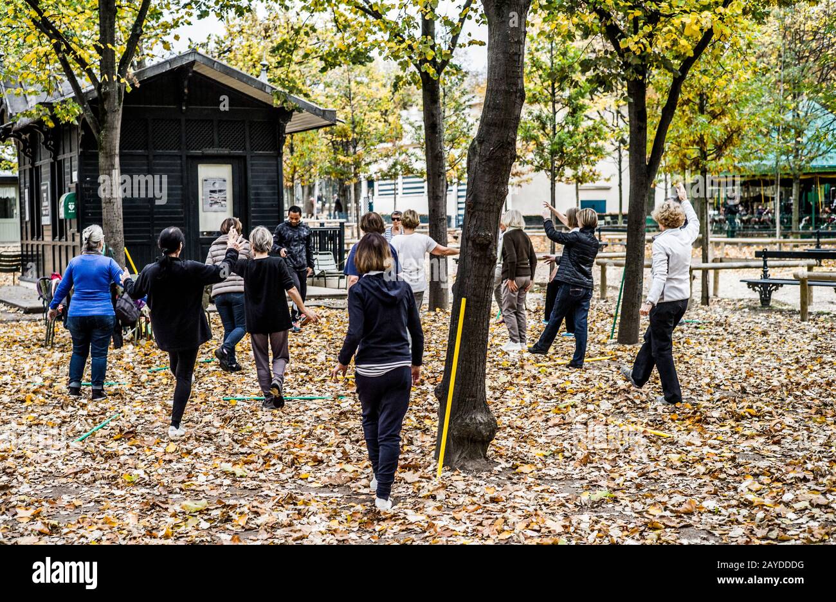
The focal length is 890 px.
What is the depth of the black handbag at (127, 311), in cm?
985.9
